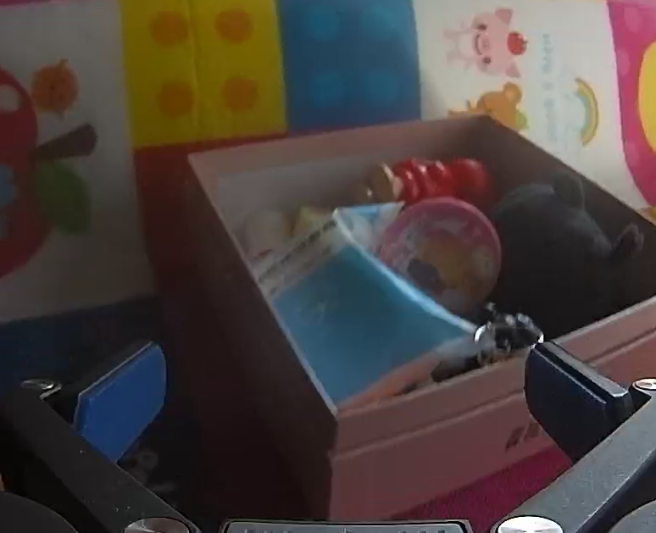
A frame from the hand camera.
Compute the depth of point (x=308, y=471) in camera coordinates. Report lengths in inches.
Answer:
Approx. 8.8 in.
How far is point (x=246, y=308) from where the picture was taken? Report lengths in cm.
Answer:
Approx. 25.5 cm.
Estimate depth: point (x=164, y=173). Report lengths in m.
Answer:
Approx. 0.364 m.
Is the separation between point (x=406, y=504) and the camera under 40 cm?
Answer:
Yes.
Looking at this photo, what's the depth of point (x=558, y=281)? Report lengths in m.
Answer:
Approx. 0.273 m.
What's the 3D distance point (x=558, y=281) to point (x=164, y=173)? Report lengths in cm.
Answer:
Approx. 22.9 cm.
